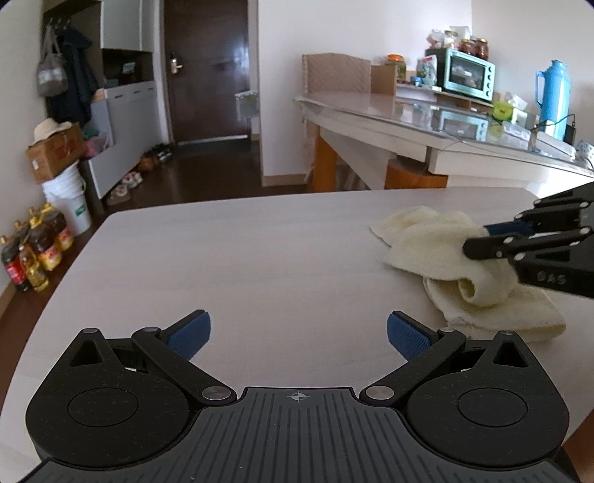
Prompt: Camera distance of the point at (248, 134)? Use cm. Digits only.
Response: 302.1

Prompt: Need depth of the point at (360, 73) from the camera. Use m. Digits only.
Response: 1.410

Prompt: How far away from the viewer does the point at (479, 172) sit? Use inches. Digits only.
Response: 15.7

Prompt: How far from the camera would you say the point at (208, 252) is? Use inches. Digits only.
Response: 10.5

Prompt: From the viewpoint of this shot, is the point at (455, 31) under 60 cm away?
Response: nope

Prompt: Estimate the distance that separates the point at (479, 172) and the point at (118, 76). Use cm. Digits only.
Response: 314.4

